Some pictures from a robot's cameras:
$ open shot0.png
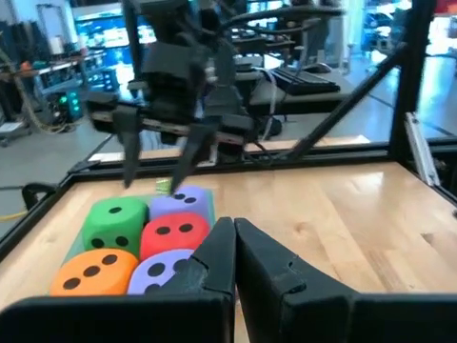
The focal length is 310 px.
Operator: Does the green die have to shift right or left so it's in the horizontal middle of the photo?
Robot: right
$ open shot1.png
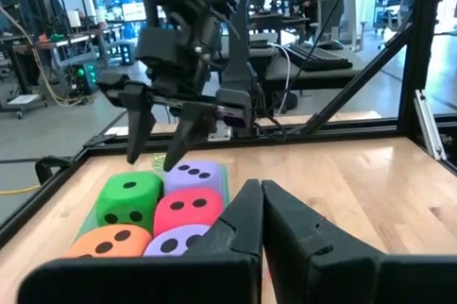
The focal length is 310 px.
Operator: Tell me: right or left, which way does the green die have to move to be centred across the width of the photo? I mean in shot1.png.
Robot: right
